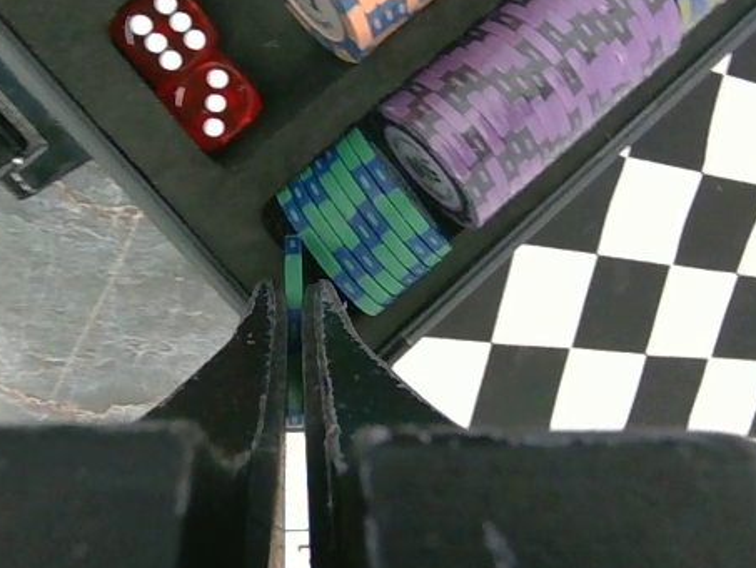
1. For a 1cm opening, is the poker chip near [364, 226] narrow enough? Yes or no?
no
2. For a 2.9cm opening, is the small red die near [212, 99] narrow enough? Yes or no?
yes
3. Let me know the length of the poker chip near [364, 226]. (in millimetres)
About 36mm.
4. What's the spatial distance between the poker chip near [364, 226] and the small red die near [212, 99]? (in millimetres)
The distance is about 44mm.
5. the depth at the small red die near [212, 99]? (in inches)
Close to 6.2in.
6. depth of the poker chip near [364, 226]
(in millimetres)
That's 161mm.
